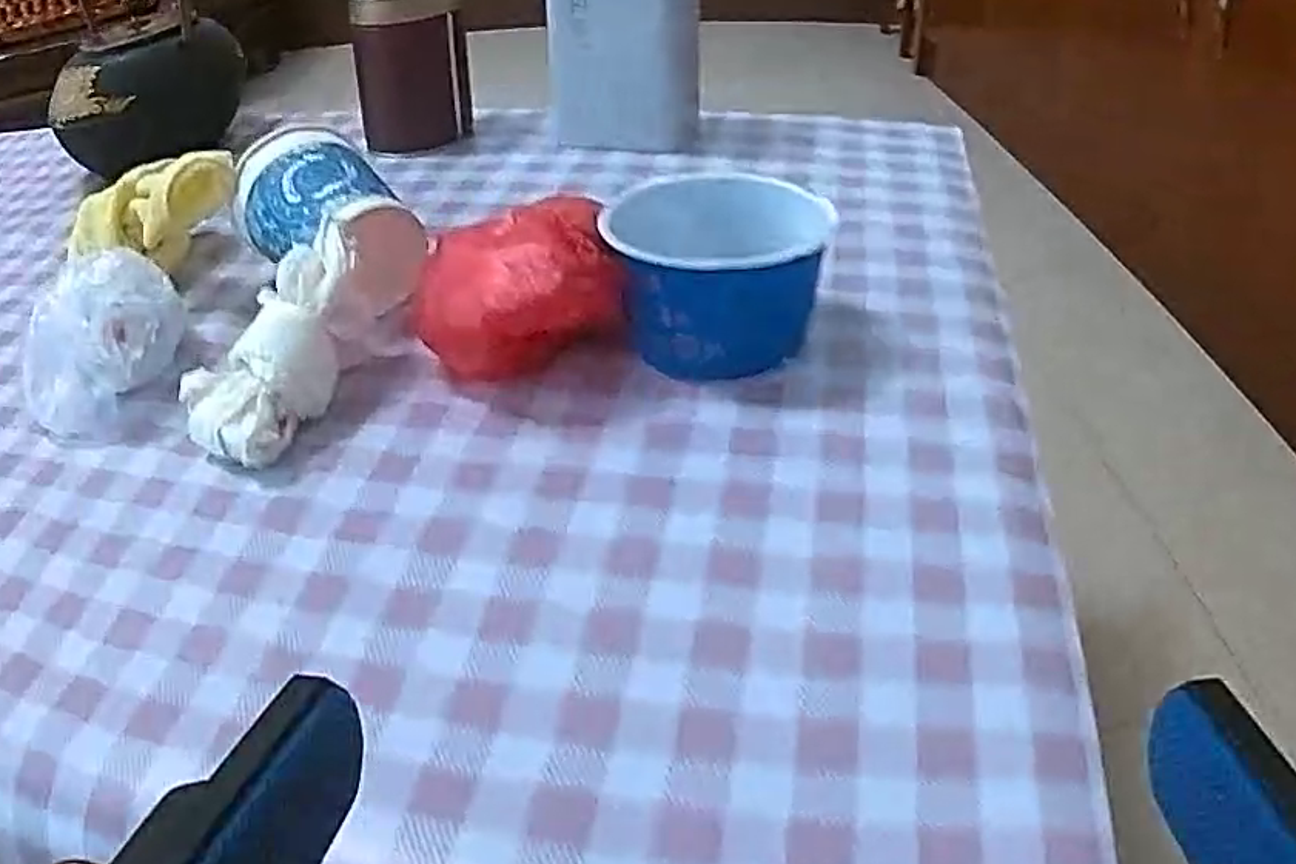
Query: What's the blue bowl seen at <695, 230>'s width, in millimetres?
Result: Maybe 67 millimetres.
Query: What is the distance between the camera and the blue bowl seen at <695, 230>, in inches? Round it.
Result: Approximately 14 inches.
